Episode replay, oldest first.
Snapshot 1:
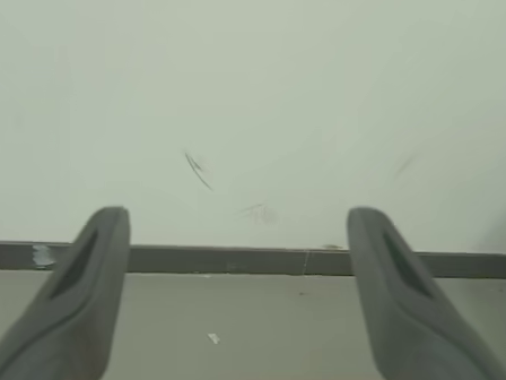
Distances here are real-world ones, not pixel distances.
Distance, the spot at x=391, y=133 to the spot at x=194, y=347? 337mm.
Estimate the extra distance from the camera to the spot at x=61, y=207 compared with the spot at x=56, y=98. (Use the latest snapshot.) 93mm.
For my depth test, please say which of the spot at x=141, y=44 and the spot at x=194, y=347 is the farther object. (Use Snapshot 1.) The spot at x=194, y=347.
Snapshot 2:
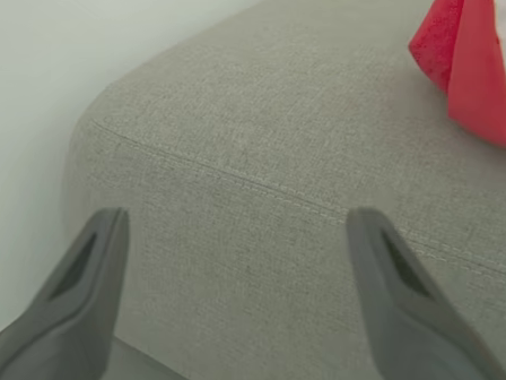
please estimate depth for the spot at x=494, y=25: 304mm.
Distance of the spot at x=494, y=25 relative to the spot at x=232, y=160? 186mm.
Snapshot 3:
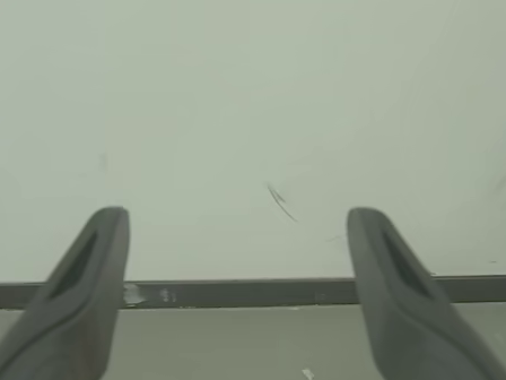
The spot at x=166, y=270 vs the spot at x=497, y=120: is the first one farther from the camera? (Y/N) Y.
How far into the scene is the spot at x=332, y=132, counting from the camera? 595mm.
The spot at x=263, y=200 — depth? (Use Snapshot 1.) 694mm.
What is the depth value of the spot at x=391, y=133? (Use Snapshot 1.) 642mm.
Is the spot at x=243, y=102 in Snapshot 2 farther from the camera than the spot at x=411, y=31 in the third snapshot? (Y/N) N.
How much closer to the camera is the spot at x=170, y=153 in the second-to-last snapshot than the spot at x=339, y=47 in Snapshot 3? 132mm.
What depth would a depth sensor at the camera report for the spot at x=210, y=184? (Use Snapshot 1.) 673mm.
